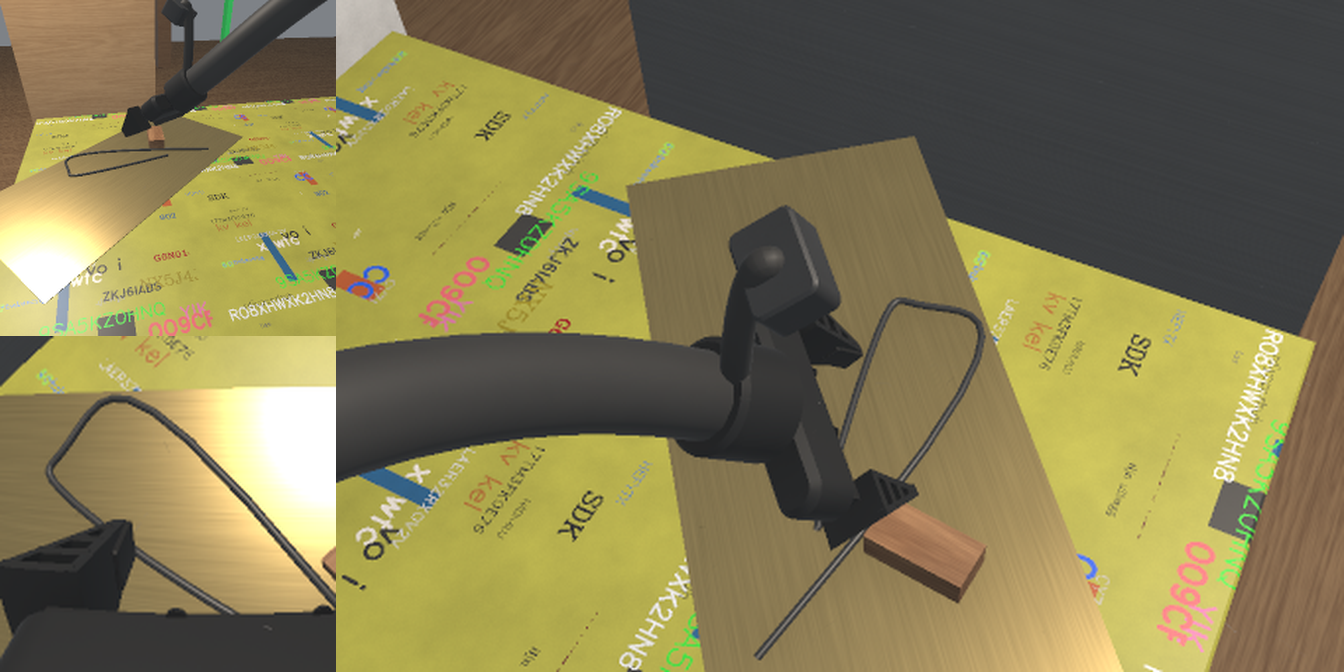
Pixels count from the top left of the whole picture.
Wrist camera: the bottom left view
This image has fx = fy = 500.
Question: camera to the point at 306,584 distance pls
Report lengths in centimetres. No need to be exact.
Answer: 21

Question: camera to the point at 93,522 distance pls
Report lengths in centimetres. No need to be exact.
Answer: 25

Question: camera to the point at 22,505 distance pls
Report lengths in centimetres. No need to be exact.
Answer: 27

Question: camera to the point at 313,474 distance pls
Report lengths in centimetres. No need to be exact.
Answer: 22

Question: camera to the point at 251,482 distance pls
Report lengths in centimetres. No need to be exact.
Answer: 23

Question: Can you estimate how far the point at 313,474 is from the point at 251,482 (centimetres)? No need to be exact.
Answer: 3

